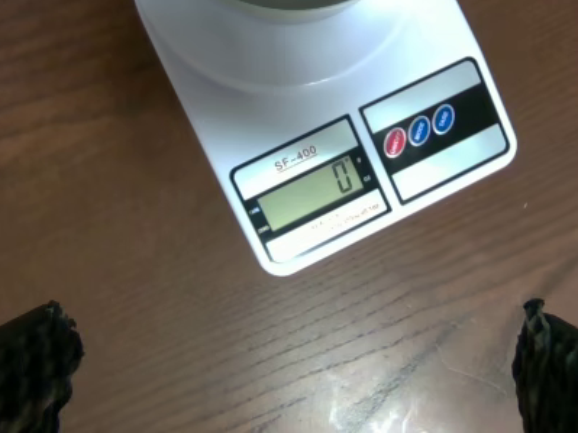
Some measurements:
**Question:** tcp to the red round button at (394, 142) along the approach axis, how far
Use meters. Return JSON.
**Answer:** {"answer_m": 0.155}

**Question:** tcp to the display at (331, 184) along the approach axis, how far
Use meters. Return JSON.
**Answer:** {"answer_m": 0.143}

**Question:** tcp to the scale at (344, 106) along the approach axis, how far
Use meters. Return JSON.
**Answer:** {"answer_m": 0.159}

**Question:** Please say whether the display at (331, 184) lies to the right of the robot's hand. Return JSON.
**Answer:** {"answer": true}

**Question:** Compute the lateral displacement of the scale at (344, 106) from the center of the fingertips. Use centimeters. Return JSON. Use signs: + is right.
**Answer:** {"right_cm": 2.2}

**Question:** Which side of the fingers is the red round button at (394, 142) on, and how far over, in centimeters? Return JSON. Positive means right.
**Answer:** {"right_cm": 4.9}

